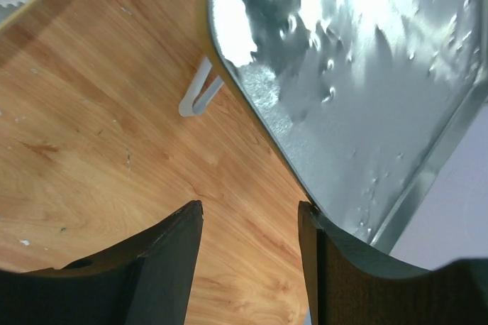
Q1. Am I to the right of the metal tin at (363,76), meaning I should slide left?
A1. No

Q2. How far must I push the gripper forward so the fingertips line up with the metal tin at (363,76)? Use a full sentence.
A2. The along-axis distance from the fingertips to the metal tin at (363,76) works out to 30 mm.

